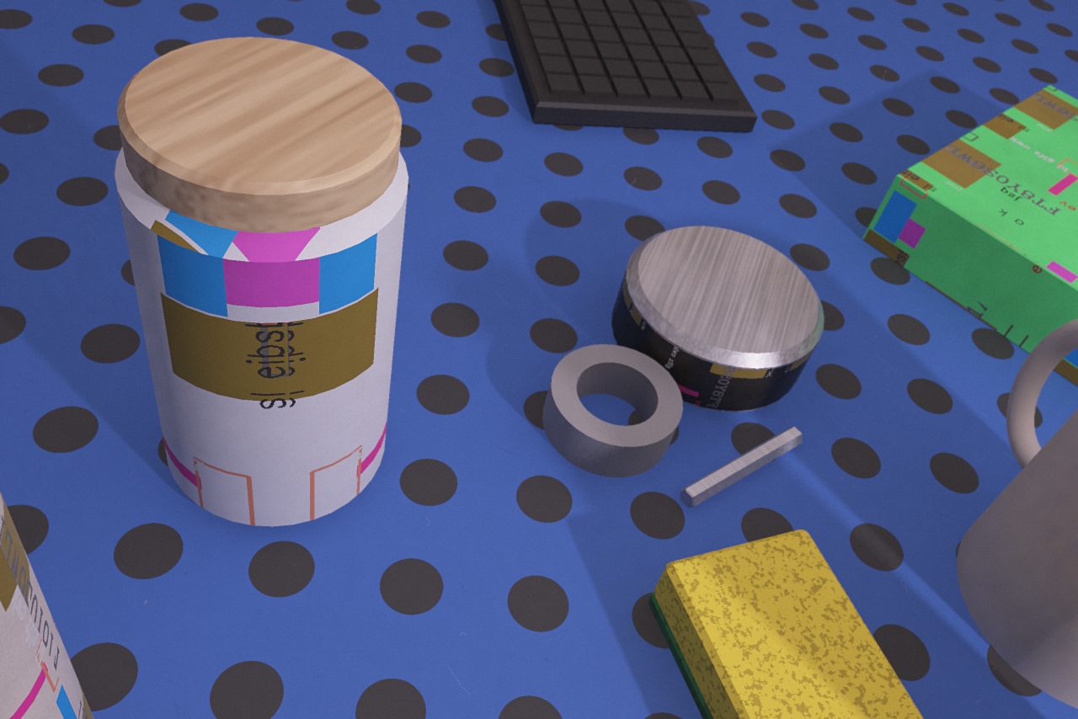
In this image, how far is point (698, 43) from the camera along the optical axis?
0.573 meters

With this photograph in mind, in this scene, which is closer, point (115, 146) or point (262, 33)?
point (115, 146)

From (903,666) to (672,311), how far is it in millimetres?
152

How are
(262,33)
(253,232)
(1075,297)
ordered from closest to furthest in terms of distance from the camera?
(253,232)
(1075,297)
(262,33)

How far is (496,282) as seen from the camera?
419 millimetres

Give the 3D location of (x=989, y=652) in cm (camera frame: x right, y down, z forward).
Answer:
(15.9, 10.3, 33.1)

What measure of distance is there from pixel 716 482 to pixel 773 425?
1.98 inches

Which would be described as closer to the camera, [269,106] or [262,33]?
[269,106]

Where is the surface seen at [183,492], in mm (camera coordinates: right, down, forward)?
(-121, 45, 319)

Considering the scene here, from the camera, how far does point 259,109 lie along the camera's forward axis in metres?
0.235

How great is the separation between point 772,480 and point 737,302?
2.87 inches

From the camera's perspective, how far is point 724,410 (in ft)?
1.254

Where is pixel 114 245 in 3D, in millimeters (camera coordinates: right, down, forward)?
(-178, -48, 393)

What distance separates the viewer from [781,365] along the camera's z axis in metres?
0.369

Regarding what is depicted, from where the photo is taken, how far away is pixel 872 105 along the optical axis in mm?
593

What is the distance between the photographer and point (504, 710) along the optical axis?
0.941 feet

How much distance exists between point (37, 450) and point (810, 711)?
0.868 ft

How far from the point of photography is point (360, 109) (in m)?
0.243

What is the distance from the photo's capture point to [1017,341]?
450mm

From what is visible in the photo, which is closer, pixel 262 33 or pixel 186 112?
pixel 186 112

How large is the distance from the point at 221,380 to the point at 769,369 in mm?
208

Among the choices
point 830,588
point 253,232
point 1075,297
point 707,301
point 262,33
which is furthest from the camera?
point 262,33
